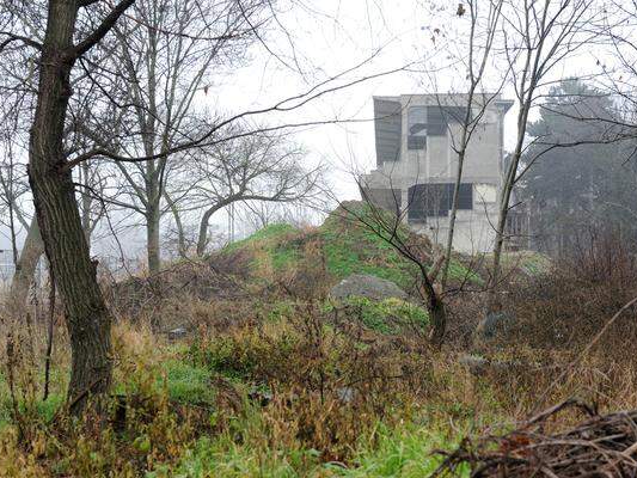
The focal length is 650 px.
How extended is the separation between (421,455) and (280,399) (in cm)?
141

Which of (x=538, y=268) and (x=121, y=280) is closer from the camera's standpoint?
(x=121, y=280)

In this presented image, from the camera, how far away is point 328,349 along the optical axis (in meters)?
6.49

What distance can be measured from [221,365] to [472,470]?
536cm

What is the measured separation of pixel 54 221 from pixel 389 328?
24.1 feet

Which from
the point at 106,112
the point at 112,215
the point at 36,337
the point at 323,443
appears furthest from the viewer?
the point at 112,215

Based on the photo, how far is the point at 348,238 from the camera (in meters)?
18.9

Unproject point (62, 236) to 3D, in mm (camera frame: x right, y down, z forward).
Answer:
(-1883, -22, 4783)

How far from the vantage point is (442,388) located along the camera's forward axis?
6.27 metres

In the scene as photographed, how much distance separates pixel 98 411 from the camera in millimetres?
4786

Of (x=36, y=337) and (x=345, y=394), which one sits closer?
(x=345, y=394)

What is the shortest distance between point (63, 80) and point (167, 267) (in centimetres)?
1205

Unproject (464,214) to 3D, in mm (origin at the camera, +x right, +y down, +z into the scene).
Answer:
(6989, -1173, 31090)

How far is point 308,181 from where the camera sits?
22.1 m

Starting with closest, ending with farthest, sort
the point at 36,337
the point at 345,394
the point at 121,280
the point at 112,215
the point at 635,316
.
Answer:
the point at 345,394 < the point at 36,337 < the point at 635,316 < the point at 121,280 < the point at 112,215

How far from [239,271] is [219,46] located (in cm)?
1125

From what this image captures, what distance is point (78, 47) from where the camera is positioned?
15.7 ft

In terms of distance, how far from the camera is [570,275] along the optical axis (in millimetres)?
13244

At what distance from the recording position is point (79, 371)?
4872 millimetres

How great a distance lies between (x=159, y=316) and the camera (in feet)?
34.2

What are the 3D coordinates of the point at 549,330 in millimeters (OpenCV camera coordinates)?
(3632, 1440, 10209)

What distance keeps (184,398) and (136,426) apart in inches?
46.0

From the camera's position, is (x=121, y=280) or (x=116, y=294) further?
(x=121, y=280)
